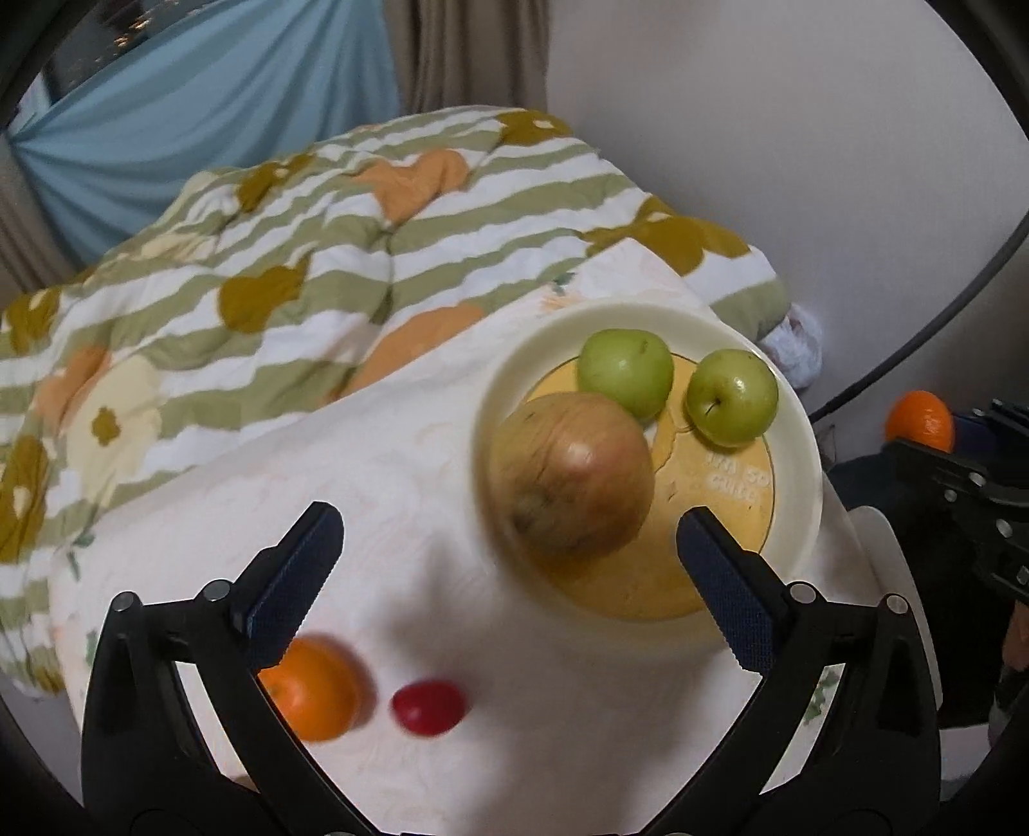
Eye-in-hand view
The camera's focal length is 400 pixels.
**Question:** Using the camera axes x forward, y right, z down, what are the x, y, z coordinates of the brown pear in m?
**Answer:** 0.139, 0.021, 0.028

**Question:** Locate the green apple in 3D relative to the camera. Output x, y, z in m, where the axes are x forward, y right, z down.
**Answer:** 0.185, 0.054, -0.011

